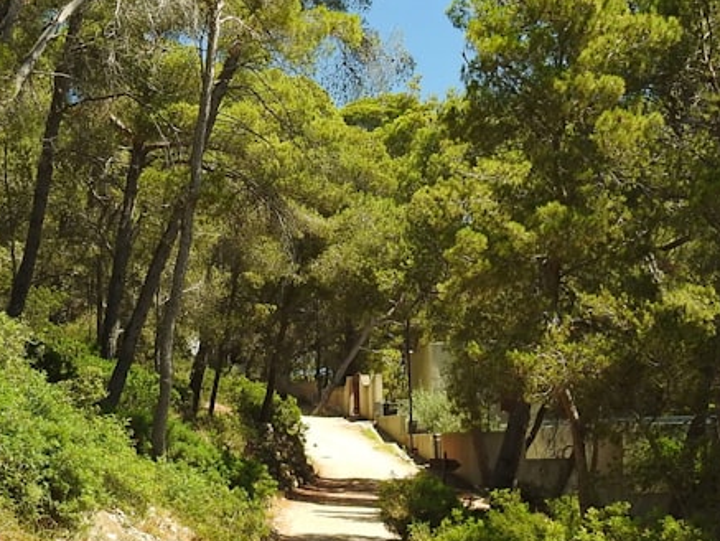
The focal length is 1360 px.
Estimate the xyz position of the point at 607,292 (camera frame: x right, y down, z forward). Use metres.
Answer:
(3.81, 0.36, 21.21)

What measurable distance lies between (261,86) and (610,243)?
26.4ft

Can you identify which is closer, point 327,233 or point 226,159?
point 226,159

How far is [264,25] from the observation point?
72.9ft

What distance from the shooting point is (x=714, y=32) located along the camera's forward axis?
827 inches

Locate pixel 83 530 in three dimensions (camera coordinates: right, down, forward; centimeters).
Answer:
(-290, 271, 1393)

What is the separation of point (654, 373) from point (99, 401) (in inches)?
374

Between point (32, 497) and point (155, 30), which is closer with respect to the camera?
point (32, 497)

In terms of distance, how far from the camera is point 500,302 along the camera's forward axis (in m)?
21.7

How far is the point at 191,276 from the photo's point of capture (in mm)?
35559

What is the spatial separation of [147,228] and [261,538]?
11.2 metres

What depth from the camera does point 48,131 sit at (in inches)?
969

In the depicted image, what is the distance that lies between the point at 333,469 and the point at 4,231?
55.4ft

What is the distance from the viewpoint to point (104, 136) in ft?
89.7

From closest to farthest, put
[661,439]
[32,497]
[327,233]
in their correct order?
[32,497]
[661,439]
[327,233]

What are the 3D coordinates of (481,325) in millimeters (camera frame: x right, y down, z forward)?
(1982, 911, 22242)

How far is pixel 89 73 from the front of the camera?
2414cm

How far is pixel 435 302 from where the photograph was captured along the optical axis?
2433 cm

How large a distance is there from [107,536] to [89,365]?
10768 mm

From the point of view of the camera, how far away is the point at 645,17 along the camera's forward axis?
69.8ft

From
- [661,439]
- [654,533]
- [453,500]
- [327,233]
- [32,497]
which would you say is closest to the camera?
[32,497]

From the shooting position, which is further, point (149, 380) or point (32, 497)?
point (149, 380)

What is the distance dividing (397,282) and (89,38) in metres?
13.5
